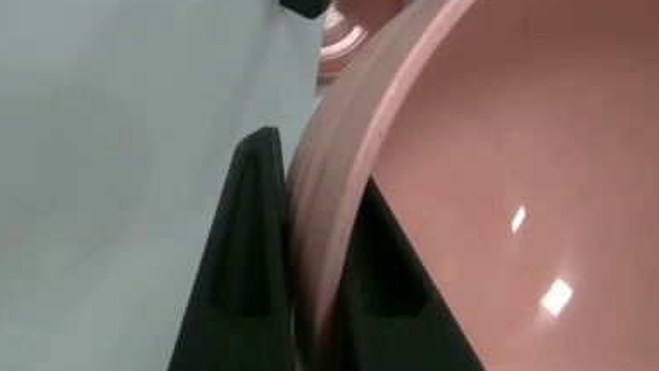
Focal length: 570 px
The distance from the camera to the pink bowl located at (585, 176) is 17 cm.
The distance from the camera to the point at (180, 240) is 33 cm.
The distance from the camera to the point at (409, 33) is 9 cm.
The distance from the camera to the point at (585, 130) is 17 cm.
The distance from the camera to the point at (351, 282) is 8 cm.
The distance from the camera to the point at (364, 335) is 7 cm.
